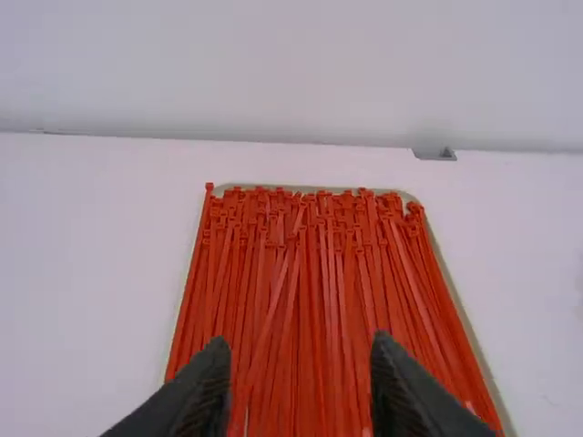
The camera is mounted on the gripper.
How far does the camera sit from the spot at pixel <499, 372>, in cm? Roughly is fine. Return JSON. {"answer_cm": 30}
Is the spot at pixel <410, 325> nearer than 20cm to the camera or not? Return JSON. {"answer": false}
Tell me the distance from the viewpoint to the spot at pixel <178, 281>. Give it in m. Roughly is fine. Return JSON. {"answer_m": 0.34}
